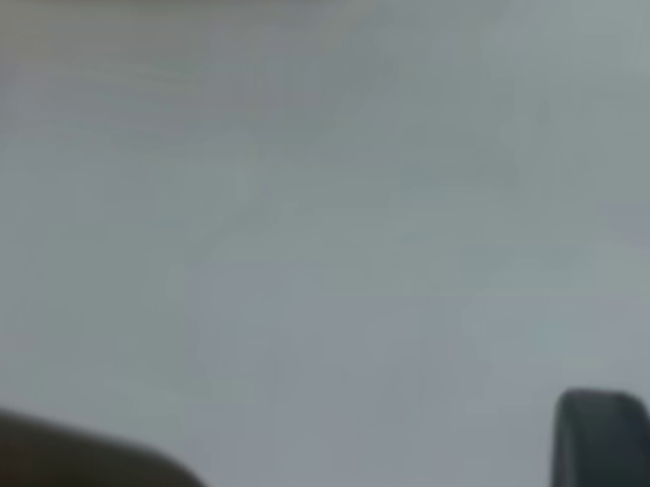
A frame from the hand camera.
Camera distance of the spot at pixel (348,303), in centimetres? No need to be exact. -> Maybe 43 cm.
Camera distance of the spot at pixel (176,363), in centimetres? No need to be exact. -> Maybe 43 cm.
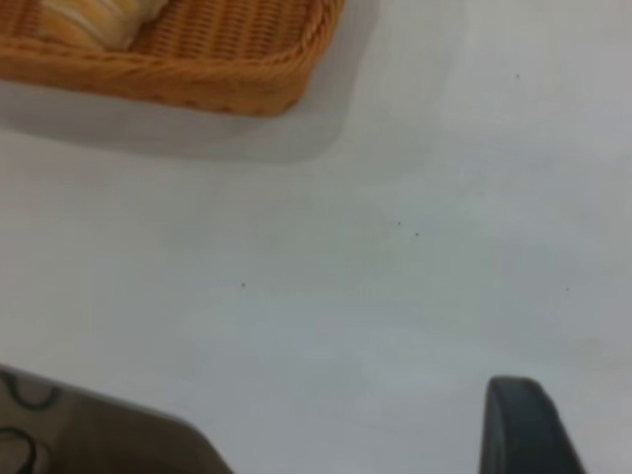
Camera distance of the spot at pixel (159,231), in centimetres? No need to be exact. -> Maybe 47 cm.
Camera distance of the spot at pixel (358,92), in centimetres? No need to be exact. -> Maybe 51 cm.
